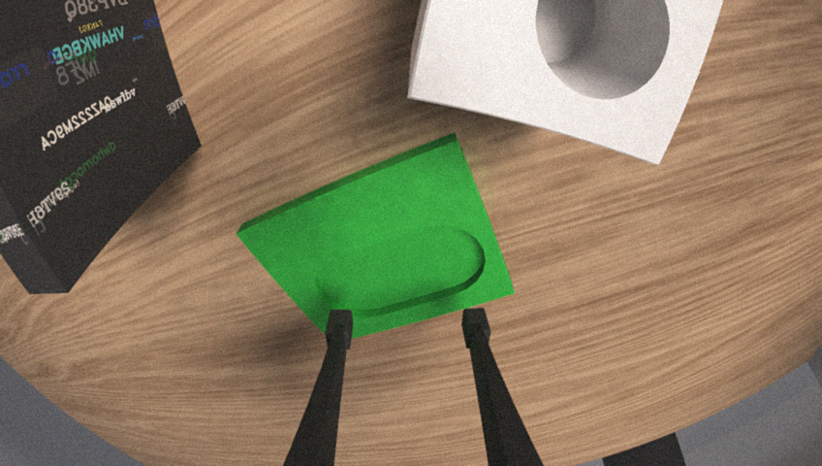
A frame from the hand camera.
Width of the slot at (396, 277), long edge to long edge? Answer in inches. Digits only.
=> 1.7
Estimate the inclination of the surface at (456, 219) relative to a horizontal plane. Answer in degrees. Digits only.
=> 0
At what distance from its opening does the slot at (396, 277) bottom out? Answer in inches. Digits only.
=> 0.2
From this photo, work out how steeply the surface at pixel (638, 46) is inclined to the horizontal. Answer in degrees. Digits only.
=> 90
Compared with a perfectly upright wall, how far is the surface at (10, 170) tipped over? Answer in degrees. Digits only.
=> 0
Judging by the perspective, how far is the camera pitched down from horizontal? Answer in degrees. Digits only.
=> 53
